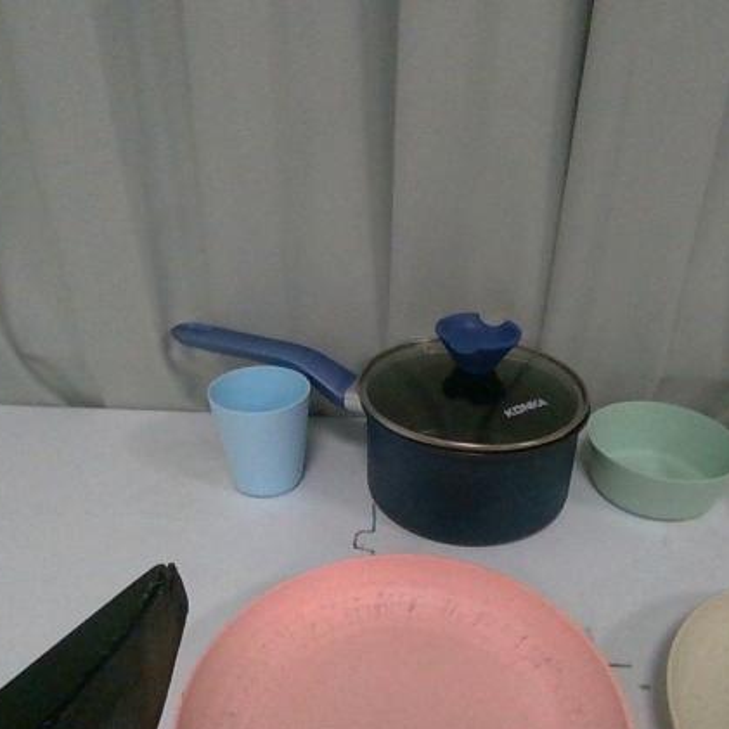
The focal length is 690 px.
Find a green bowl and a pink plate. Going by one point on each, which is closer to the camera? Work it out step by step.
Green bowl: at (664, 459), depth ≈ 59.3 cm
Pink plate: at (392, 691), depth ≈ 38.7 cm
Comparison: 38.7 < 59.3
Closer: pink plate
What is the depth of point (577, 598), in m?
0.46
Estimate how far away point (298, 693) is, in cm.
38.3
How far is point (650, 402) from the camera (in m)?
0.60
